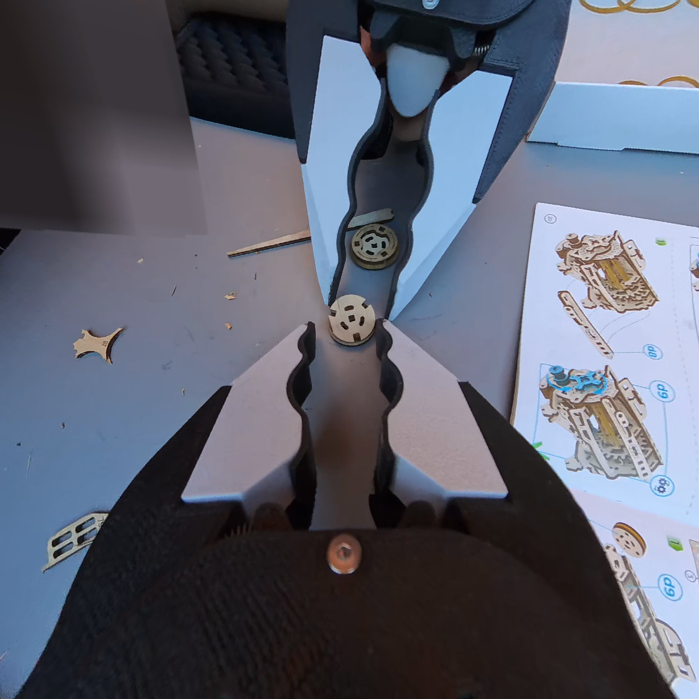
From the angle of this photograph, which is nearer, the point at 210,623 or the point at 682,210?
the point at 210,623

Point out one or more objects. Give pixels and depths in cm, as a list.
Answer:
- dark disc (373,245): 17.3 cm
- light disc (351,319): 15.3 cm
- thin stick (268,244): 17.9 cm
- white box (624,113): 16.5 cm

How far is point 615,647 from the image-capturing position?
43 mm

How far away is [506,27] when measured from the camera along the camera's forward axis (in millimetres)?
99

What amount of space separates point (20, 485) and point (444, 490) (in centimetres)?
20.7

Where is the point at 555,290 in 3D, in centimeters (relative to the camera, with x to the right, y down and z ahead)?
(11.0, -3.2, 15.7)

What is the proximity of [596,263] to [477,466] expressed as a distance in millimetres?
158

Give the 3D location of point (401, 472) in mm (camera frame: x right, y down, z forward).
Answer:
(12, 29, 69)

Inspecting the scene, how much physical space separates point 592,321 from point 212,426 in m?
0.179

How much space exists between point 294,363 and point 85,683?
0.077m

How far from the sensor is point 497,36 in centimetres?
10.0

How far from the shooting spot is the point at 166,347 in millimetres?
166

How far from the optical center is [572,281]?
0.518ft

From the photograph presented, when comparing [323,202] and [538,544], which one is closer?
[538,544]

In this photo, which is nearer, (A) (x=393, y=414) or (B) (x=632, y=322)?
(A) (x=393, y=414)

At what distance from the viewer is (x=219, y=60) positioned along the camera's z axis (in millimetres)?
216

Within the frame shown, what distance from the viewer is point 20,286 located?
18.7 centimetres

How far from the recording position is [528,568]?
0.052m
